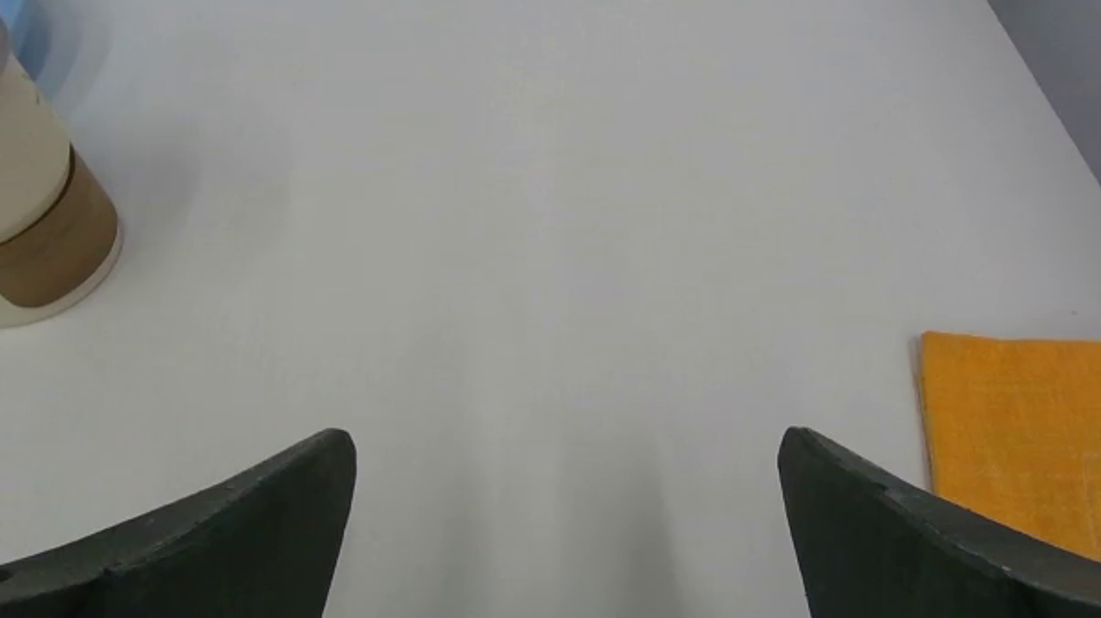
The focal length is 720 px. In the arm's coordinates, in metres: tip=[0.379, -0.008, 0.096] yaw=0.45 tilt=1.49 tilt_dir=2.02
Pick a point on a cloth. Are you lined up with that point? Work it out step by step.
Cloth: at (1047, 430)
Going straight down, the gripper lands at: (559, 571)
Error right in the image ~ 0.166 m
Error up in the image ~ 0.050 m
Image right, in the arm's axes = (cos(yaw), sin(yaw)) = (cos(0.45), sin(0.45)) = (0.900, 0.435)
Image up, in the arm's axes = (-sin(yaw), cos(yaw)) = (-0.435, 0.900)
Move = error right * image right + error up * image up = 0.166 * (0.900, 0.435) + 0.050 * (-0.435, 0.900) = (0.128, 0.117) m
New position = tip + move = (0.379, -0.008) + (0.128, 0.117) = (0.507, 0.109) m
Length of the move = sqrt(0.128**2 + 0.117**2) = 0.173 m
Lined up (within 0.02 m)? 0.173 >= 0.02, so no
